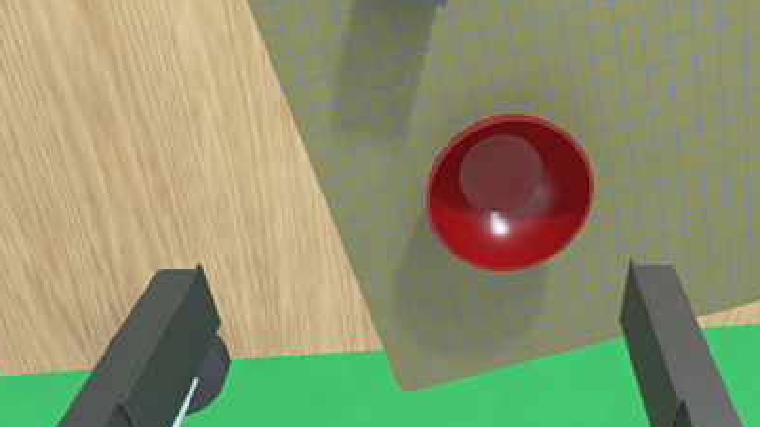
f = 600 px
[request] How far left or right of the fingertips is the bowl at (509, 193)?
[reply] Right by 4.0 centimeters.
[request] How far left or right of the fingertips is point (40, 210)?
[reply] Left by 28.5 centimeters.
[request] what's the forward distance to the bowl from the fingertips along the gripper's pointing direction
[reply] 29.1 centimeters.
